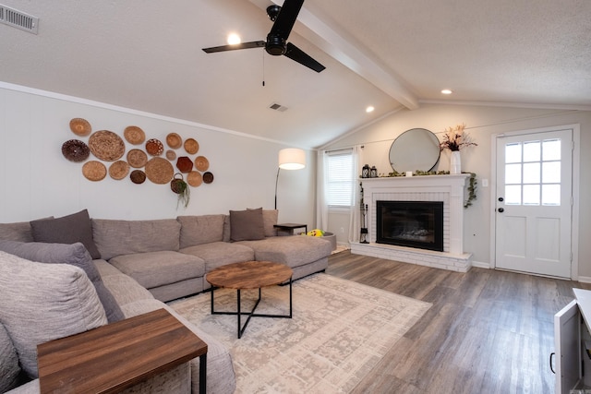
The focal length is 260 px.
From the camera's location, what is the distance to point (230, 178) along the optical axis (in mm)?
4645

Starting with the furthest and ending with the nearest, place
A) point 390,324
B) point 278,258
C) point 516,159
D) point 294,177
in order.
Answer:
1. point 294,177
2. point 516,159
3. point 278,258
4. point 390,324

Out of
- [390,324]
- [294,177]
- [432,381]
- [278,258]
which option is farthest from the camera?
[294,177]

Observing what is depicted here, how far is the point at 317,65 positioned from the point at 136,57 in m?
1.89

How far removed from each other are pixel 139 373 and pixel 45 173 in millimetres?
3257

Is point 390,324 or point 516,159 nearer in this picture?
point 390,324

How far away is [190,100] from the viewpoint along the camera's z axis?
3574mm

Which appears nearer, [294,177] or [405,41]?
[405,41]

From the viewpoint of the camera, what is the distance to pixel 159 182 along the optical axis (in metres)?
3.78

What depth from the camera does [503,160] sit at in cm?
403

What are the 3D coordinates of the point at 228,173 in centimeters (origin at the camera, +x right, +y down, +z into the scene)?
(-119, -43, 462)

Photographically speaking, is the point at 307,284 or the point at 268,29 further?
the point at 307,284

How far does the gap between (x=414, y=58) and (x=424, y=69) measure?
0.37 meters

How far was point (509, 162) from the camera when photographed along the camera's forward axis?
399 centimetres

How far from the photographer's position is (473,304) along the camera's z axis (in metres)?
2.85

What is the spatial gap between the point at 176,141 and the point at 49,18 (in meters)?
1.92

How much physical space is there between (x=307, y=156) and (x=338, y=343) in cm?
458

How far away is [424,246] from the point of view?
4590 mm

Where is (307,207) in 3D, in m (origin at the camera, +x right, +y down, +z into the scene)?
(0.30, 0.24, 6.22)

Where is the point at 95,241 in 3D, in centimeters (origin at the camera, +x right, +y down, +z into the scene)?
(-226, 50, 293)

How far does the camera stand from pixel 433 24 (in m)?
2.28

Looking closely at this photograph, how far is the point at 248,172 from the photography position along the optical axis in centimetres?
493

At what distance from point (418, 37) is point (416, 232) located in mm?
3357
